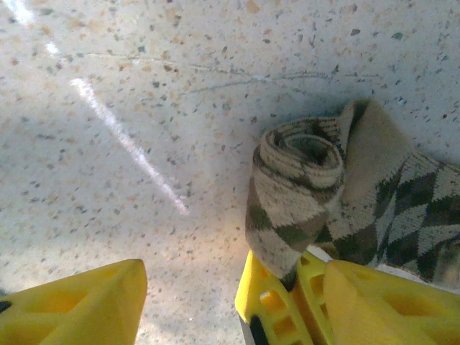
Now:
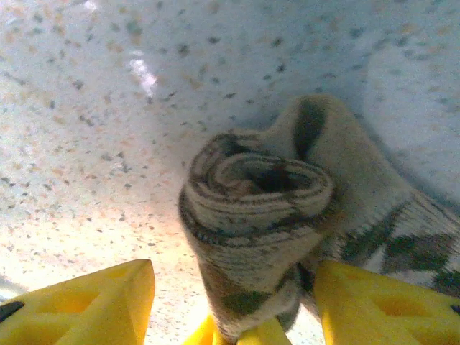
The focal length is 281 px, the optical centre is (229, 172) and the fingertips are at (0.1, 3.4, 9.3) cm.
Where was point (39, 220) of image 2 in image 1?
[95, 240]
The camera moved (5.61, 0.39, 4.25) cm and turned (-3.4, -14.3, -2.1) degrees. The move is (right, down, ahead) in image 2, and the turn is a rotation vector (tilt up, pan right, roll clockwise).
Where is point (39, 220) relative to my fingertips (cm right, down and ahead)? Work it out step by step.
In image 1: (95, 240)
Lens distortion: small
Without the rotation = (95, 240) rotated by (3.4, 14.3, 2.1) degrees = (173, 215)
Parallax in x = 173 - 39 = 134 px
Pixels from centre = 173 - 229 = -56 px
Depth = (focal length * move right - pixels from centre * move ahead) / parallax = (281 * 5.61 - (-56) * 4.25) / 134 = (1576.41 - (-238)) / 134 = 1814.41 / 134 = 13.5 cm
Right of the camera = (x - centre x) * depth / focal length = (39 - 229) * 13.5 / 281 = -9.1 cm
Down from the camera = (y - centre y) * depth / focal length = (220 - 172) * 13.5 / 281 = 2.3 cm
From the fingertips = (right, down, depth) - fingertips = (-9.1, 2.3, 13.5) - (0.1, 3.4, 9.3) = (-9.2, -1.1, 4.2) cm
If I closed now, would that point be between the fingertips? no
